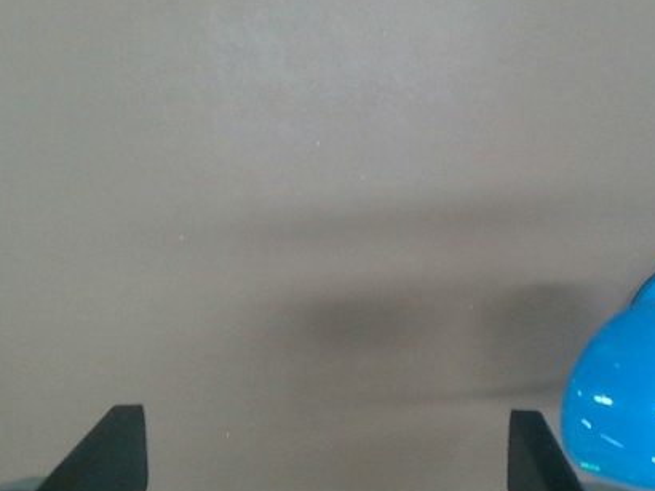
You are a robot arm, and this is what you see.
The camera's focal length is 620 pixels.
**Question:** Which one is deeper in the image, the spot at pixel <534, 463> or the spot at pixel <32, 239>?
**Answer:** The spot at pixel <32, 239>

**Question:** Need the closer of the spot at pixel <361, 440> and the spot at pixel <529, 479> to the camera.
**Answer:** The spot at pixel <529, 479>

**Question:** Tell me the distance from the viewpoint to the spot at pixel <587, 229>. (in inches)
**Answer:** 21.3 inches

**Question:** Tell me how far into the scene the spot at pixel <593, 413> sits, measured from the camera. (in inches)
**Answer:** 13.5 inches

**Question:** the depth at the spot at pixel <484, 61>, in inches?
**Answer:** 20.3 inches

**Question:** Estimate, in the real 3D scene, the distance from the spot at pixel <484, 61> to the spot at pixel <32, 239>. (in inches)
**Answer:** 16.9 inches

**Question:** Determine the distance from the spot at pixel <534, 463> to the spot at pixel <529, 479>. (in inches)
**Answer:** 0.3 inches

